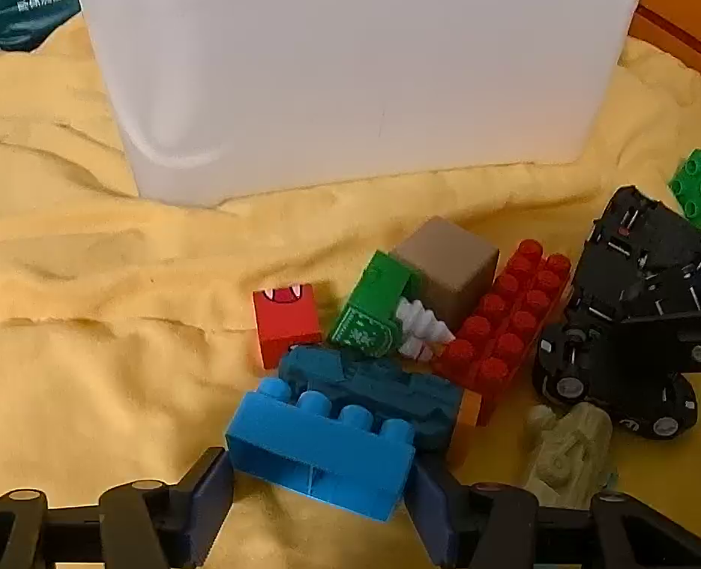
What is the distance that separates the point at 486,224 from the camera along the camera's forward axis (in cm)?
23.6

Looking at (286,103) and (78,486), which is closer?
(78,486)

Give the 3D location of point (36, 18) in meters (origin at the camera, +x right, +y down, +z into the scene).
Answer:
(-0.297, -0.267, 0.436)

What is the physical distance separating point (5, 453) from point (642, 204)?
10.84 inches

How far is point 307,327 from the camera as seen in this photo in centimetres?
17.9

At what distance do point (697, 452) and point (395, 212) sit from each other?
0.159 meters

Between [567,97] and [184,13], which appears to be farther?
[567,97]

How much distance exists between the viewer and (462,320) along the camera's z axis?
0.628ft

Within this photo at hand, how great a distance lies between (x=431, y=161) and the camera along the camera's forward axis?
0.265m

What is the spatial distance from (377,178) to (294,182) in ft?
0.131

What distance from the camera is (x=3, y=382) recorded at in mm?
168

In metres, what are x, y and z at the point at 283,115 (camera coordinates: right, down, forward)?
(-0.027, -0.070, 0.223)

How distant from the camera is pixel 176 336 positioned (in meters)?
0.191

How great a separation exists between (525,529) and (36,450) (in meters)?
0.152

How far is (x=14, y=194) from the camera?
24.0 centimetres

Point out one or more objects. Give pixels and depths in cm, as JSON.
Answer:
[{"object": "blue brick", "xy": [326, 454], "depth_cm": 13.4}, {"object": "white container", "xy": [356, 49], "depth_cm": 20.8}, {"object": "red brick", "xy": [506, 327], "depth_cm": 18.6}]

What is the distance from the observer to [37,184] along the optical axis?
0.804 feet

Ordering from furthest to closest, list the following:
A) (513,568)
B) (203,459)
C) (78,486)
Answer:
(78,486) → (203,459) → (513,568)
